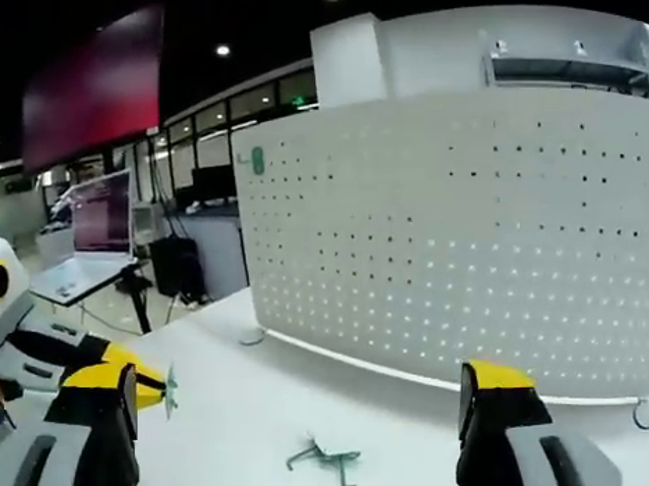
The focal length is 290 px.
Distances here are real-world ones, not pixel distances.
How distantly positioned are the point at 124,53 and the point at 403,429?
897mm

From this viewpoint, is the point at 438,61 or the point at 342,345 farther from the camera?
the point at 438,61

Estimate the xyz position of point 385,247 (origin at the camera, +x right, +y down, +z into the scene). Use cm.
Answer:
(7.5, 0.6, 35.6)

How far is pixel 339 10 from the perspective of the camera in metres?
2.521

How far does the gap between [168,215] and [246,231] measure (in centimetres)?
267.6

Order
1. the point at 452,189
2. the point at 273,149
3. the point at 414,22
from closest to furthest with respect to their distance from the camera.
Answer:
1. the point at 452,189
2. the point at 273,149
3. the point at 414,22

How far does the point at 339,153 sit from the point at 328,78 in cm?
266.6

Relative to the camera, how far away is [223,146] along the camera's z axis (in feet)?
14.747

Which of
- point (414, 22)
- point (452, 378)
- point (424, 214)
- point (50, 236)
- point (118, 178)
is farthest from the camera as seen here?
point (50, 236)

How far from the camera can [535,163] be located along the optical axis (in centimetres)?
23.2

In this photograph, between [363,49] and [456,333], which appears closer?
[456,333]

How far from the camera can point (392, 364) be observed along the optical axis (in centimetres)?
39.0

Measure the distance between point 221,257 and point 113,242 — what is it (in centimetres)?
173.7

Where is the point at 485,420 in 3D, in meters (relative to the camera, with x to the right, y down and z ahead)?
(0.046, 0.050, 0.062)

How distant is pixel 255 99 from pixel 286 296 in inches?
168.05

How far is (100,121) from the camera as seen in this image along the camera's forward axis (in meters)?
0.509

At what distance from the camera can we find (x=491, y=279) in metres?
0.289

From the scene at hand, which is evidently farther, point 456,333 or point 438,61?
point 438,61

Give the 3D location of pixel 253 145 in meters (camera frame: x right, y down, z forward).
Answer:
(-0.110, -0.154, 0.433)

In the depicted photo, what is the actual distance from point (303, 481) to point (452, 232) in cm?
31.1

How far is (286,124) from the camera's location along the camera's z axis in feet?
1.269

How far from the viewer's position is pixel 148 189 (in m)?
5.156

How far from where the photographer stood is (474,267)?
0.977 ft
